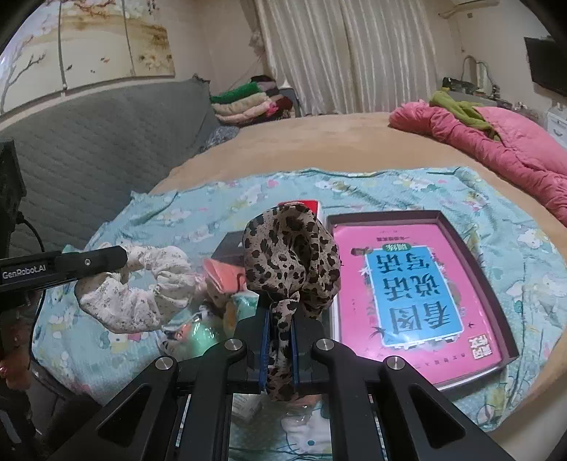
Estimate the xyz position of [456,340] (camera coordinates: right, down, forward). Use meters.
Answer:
(0.206, 0.127, 0.186)

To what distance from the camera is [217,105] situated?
1730mm

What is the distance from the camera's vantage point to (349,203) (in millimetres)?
492

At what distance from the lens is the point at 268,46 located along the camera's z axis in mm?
2025

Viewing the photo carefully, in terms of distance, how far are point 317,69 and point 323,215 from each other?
8.895ft

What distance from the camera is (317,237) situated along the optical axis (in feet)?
0.383

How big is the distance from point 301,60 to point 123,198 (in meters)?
2.536

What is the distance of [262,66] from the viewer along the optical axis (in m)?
2.247

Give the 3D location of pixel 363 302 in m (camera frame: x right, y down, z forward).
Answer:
(0.103, 0.091, 0.267)

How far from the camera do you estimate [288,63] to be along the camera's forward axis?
7.195 feet

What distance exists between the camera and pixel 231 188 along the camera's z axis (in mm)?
665

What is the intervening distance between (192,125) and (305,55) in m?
1.810

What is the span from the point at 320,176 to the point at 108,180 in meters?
0.789

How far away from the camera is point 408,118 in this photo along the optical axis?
905 mm

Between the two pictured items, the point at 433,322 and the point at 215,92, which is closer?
the point at 433,322

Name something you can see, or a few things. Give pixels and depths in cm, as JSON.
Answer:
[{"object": "dark tray", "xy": [472, 272], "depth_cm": 24.3}, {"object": "leopard-print scrunchie", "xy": [293, 254], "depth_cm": 11.7}]

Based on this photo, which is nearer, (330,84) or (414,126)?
(414,126)

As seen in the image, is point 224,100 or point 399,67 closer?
point 224,100
